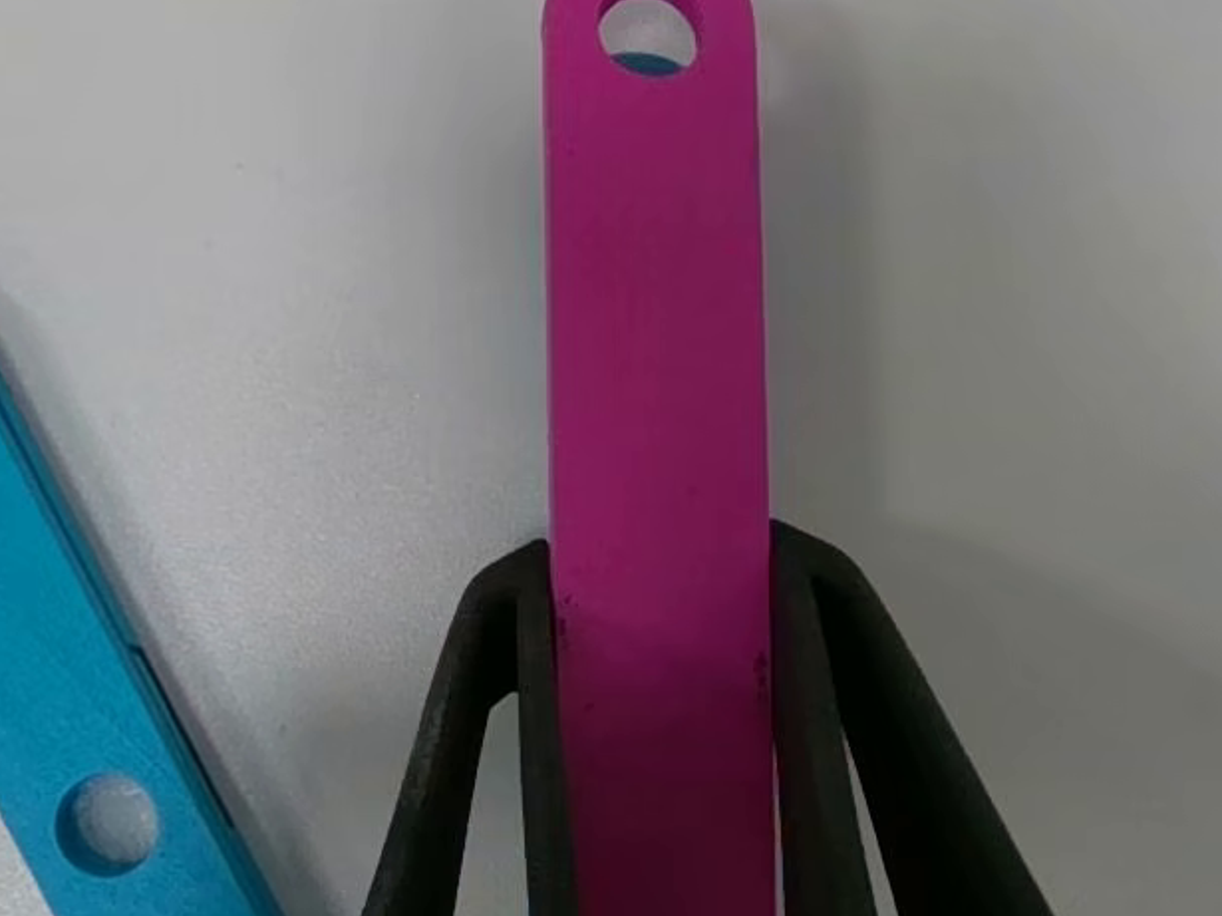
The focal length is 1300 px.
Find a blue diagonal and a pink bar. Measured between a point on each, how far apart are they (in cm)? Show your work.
Blue diagonal: pixel (48, 700), depth: about 12.5 cm
Pink bar: pixel (658, 305), depth: about 11.8 cm
Gap in the image plane: about 6.9 cm
Depth gap = 12.5 - 11.8 = 0.7 cm
Distance = sqrt(gap in the image plane^2 + depth gap^2) = sqrt(6.9^2 + 0.7^2) = 6.9 cm
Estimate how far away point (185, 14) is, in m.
0.134
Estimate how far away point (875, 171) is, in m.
0.134
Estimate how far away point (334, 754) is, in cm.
13.2
